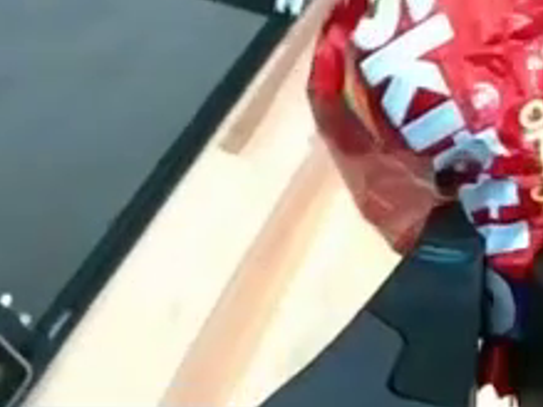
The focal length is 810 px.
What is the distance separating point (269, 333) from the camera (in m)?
0.439

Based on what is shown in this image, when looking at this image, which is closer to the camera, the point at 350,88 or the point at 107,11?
the point at 350,88

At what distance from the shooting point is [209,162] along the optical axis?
51.5 centimetres

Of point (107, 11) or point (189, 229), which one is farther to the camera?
point (107, 11)

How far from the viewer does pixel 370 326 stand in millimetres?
73

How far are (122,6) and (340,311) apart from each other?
1533 millimetres

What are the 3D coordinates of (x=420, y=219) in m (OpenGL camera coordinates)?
(0.020, -0.002, -0.107)

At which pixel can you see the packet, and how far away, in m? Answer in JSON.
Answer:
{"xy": [489, 65], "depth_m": 0.095}

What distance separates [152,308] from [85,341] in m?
0.036

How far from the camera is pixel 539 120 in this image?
0.308ft

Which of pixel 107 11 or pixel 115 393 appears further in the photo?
pixel 107 11

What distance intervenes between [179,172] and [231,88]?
7.1cm

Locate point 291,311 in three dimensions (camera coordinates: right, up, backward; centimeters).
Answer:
(1.2, -5.7, -44.5)

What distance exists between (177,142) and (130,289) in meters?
0.101

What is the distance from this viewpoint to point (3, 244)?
4.932ft

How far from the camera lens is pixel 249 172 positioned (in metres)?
0.505

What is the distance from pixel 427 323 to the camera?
2.84 inches

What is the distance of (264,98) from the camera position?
0.537 meters
